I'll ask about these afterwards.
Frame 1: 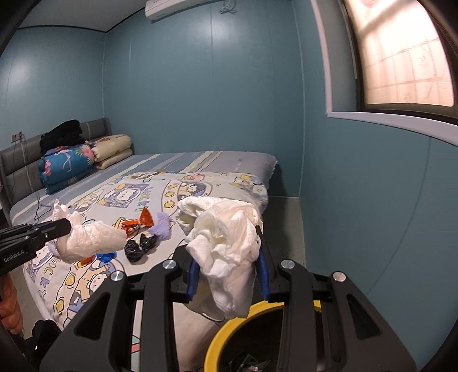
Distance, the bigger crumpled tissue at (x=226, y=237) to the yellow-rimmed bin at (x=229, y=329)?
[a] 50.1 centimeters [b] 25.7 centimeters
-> b
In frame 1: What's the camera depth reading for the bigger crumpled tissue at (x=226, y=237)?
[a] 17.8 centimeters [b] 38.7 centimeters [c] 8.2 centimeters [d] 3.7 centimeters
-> c
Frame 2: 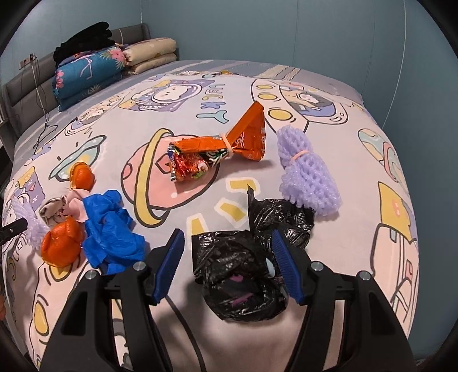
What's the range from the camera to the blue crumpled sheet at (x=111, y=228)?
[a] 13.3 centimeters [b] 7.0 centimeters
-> a
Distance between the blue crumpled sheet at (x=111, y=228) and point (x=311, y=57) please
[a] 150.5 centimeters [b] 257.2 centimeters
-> a
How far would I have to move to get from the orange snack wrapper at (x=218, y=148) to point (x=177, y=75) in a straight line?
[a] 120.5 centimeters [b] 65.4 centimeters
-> b
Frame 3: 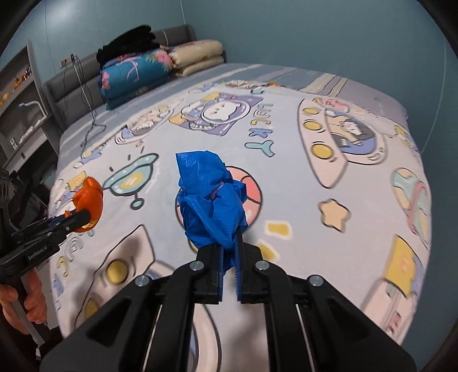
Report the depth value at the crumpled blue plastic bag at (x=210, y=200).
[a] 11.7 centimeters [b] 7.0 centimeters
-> a
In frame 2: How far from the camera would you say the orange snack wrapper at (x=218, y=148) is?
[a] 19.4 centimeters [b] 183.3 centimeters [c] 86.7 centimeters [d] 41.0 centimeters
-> a
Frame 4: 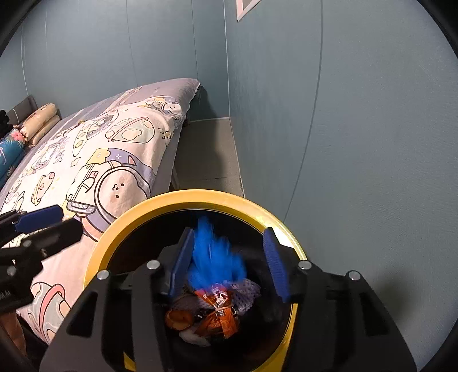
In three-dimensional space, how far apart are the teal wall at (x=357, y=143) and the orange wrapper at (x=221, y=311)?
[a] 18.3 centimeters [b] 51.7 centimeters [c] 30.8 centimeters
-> c
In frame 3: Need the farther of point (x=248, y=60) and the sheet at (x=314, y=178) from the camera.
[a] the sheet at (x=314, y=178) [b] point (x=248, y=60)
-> b
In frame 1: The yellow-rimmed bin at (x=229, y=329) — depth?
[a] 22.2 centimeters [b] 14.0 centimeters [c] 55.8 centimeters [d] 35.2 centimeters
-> a
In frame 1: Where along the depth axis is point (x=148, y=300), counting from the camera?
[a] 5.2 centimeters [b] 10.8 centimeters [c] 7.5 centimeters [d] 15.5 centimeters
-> a
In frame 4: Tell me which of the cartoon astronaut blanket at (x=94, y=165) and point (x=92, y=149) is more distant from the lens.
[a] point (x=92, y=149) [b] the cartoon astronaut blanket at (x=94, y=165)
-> a
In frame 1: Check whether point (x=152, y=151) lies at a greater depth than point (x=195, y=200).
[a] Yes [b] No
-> a
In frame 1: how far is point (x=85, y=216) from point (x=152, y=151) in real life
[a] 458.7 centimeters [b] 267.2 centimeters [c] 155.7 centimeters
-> c
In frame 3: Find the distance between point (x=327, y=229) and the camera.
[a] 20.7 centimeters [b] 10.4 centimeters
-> a
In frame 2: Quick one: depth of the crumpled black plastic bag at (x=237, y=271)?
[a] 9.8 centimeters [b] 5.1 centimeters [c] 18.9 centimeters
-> a
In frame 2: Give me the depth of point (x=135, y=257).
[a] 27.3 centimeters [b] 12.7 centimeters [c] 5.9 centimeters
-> b
